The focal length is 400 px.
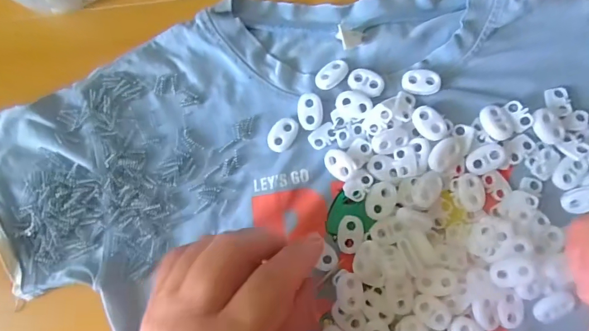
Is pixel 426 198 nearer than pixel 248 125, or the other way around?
pixel 426 198

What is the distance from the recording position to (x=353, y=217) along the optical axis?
0.784ft

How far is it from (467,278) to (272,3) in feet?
0.674

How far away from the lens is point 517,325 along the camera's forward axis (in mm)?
224

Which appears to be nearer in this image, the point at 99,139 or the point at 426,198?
the point at 426,198

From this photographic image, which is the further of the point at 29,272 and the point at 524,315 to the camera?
the point at 29,272

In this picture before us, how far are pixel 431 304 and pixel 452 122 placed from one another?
0.107 meters

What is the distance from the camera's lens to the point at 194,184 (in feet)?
0.820

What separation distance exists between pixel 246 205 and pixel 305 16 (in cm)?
12.6

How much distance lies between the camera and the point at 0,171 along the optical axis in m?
0.258

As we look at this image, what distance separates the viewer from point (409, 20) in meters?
0.247

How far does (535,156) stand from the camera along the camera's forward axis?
234 mm

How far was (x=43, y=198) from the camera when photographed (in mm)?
250

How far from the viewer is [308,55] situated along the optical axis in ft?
0.835

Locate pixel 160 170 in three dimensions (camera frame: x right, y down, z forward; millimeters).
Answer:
(-85, 3, 252)

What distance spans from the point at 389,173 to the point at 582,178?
11.0 cm

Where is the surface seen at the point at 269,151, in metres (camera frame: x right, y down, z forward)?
(-0.015, -0.008, 0.247)

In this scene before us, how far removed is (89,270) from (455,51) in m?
0.257

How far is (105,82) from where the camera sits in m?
0.258

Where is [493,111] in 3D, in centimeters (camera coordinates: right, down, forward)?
(11.7, -3.2, 23.5)

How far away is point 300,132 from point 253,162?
0.035m
